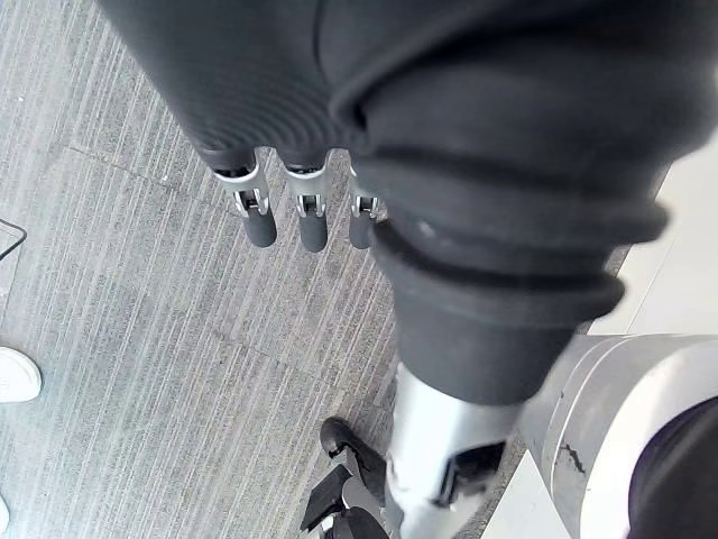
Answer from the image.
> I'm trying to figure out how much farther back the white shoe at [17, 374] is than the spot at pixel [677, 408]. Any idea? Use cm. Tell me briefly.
Estimated 56.8 centimeters.
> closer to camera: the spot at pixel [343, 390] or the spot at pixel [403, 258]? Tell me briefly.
That would be the spot at pixel [403, 258].
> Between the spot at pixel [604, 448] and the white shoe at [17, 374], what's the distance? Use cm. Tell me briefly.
I'd say 101.6 centimeters.
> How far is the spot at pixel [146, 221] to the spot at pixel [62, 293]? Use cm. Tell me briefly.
24.4 centimeters
